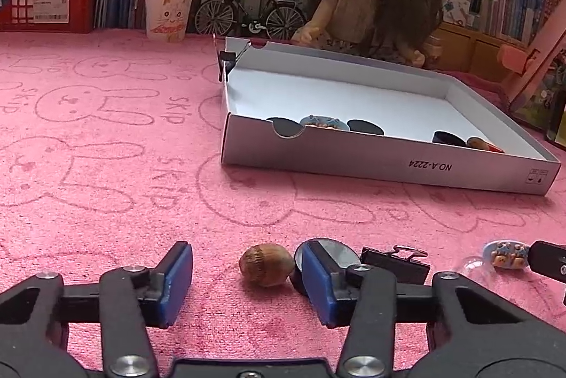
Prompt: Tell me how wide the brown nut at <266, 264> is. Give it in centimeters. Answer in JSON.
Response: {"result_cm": 2.4}

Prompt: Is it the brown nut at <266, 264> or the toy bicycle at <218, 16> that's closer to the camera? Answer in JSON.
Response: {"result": "brown nut"}

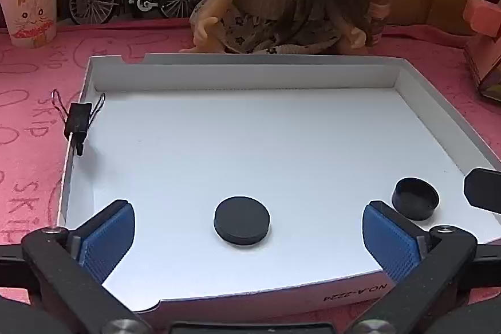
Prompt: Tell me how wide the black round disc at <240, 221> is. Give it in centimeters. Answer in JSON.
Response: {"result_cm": 3.3}

